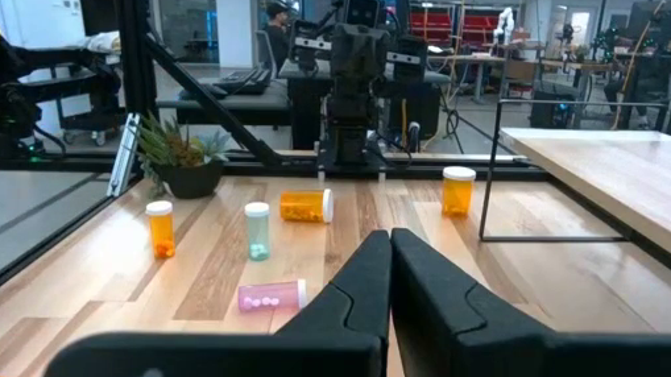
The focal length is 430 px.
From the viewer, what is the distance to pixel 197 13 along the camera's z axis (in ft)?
12.407

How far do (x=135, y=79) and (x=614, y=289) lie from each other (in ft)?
2.445

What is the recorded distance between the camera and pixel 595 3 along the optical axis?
4.005 m

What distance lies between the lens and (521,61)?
3958 millimetres

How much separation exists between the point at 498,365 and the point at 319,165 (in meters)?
0.743

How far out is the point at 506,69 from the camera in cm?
393.8

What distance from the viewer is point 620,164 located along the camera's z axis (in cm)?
38.8

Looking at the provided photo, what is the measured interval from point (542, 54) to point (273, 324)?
14.276 feet

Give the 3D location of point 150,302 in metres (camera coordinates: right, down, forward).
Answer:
(-0.188, 0.116, 0.445)

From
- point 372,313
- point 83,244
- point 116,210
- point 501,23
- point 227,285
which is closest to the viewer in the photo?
point 372,313

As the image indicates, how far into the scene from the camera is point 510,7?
4045 mm

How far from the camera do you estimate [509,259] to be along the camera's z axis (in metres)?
0.530

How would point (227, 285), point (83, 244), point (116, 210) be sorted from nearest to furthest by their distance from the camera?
1. point (227, 285)
2. point (83, 244)
3. point (116, 210)

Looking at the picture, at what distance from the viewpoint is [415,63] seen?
592 mm

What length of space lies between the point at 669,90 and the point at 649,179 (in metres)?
4.717

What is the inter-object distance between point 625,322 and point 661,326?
37mm

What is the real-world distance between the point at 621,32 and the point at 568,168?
4.618 metres

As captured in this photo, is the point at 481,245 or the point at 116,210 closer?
the point at 481,245

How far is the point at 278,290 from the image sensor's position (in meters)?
0.437

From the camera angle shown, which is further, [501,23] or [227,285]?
[501,23]

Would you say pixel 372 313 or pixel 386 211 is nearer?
pixel 372 313

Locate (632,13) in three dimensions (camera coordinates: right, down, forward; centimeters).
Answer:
(280.8, -165.2, 385.0)

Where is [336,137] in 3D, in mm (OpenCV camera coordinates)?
(3, -90, 752)
